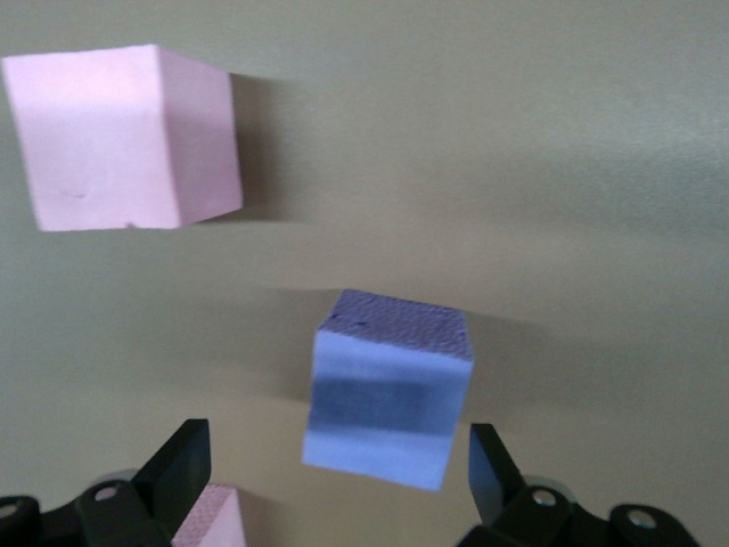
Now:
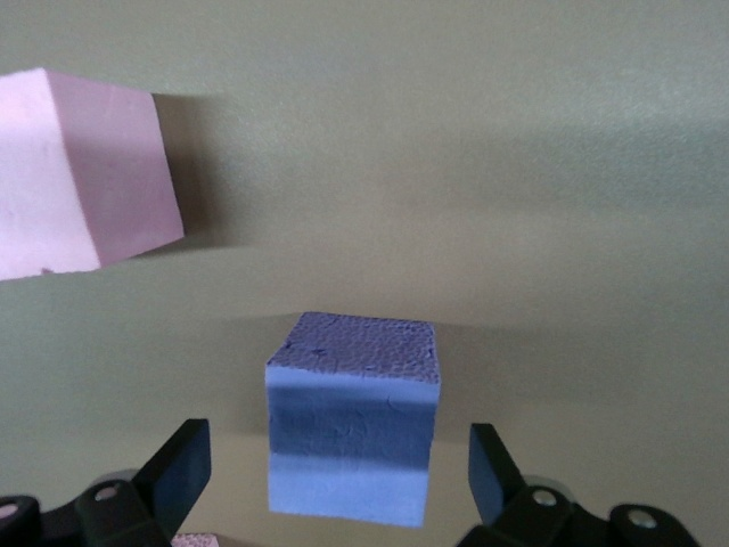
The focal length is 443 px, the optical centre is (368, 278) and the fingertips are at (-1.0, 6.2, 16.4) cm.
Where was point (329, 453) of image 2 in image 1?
[364, 415]
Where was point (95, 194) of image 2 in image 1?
[181, 160]
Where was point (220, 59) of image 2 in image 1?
[296, 48]
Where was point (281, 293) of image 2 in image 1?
[325, 269]
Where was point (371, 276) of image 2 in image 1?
[411, 262]
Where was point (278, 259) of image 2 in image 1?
[326, 237]
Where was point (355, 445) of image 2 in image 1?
[389, 410]
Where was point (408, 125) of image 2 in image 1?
[462, 126]
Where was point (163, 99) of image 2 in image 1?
[238, 79]
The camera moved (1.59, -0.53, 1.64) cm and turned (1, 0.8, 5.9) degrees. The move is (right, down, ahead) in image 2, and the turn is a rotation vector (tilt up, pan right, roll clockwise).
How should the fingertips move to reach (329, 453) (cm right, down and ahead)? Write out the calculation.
Match in image 1: (364, 415)
Lens distortion: small
With the camera's turn undone = (364, 415) rotated by (-1, -0.8, -5.9) degrees = (372, 424)
Parallax in x = 372 - 329 = 43 px
Pixels from centre = 372 - 368 = 4 px
Depth = (focal length × move right - pixels from centre × move ahead) / parallax = (443 × 1.59 - 4 × 1.64) / 43 = (704.37 - 6.56) / 43 = 697.81 / 43 = 16.2 cm
Right of the camera = (x - centre x) × depth / focal length = (329 - 368) × 16.2 / 443 = -1.4 cm
Down from the camera = (y - centre y) × depth / focal length = (453 - 278) × 16.2 / 443 = 6.4 cm
From the fingertips = (right, down, depth) - fingertips = (-1.4, 6.4, 16.2) - (-1.0, 6.2, 16.4) = (-0.4, 0.2, -0.2) cm
Would closing now pinch that exact spot? yes
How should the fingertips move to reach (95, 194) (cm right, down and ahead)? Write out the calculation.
Match in image 1: (181, 160)
Lens distortion: small
With the camera's turn undone = (181, 160) rotated by (-1, -0.8, -5.9) degrees = (164, 188)
Parallax in x = 164 - 95 = 69 px
Pixels from centre = 164 - 368 = -204 px
Depth = (focal length × move right - pixels from centre × move ahead) / parallax = (443 × 1.59 - (-204) × 1.64) / 69 = (704.37 - (-334.56)) / 69 = 1038.93 / 69 = 15.1 cm
Right of the camera = (x - centre x) × depth / focal length = (95 - 368) × 15.1 / 443 = -9.3 cm
Down from the camera = (y - centre y) × depth / focal length = (194 - 278) × 15.1 / 443 = -2.9 cm
From the fingertips = (right, down, depth) - fingertips = (-9.3, -2.9, 15.1) - (-1.0, 6.2, 16.4) = (-8.3, -9.1, -1.3) cm
Would closing now pinch that exact spot? no
